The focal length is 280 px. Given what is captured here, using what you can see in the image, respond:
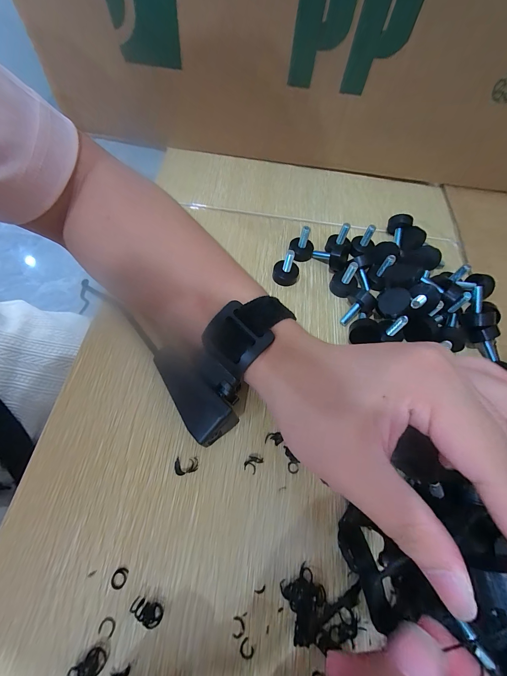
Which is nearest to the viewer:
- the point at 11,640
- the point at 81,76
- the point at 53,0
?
the point at 11,640

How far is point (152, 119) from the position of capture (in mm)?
338

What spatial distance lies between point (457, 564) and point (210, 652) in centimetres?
13.9

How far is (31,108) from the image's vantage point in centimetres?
17.8

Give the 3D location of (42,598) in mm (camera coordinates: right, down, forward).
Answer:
(-117, 145, 155)

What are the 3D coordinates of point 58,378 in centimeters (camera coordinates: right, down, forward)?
(-24.3, 5.0, 34.8)

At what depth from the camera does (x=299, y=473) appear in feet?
0.634

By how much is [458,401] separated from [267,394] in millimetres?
87

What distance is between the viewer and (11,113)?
16.6cm

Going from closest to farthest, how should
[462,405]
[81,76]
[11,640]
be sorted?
[462,405], [11,640], [81,76]

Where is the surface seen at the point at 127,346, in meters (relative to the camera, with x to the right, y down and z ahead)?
(-0.101, 0.007, 0.223)

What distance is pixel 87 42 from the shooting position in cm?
28.4

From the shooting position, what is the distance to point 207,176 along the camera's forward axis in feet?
1.136

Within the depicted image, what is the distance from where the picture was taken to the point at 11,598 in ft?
0.506

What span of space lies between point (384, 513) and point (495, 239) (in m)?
0.349

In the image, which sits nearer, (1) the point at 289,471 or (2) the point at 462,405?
(2) the point at 462,405

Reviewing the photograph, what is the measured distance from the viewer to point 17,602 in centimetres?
15.3

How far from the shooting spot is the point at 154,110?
33.1 centimetres

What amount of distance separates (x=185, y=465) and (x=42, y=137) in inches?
9.23

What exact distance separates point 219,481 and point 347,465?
10.4 cm

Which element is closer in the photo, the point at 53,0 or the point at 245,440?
the point at 245,440

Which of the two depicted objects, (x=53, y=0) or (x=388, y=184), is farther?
(x=388, y=184)

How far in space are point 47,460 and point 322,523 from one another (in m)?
0.188
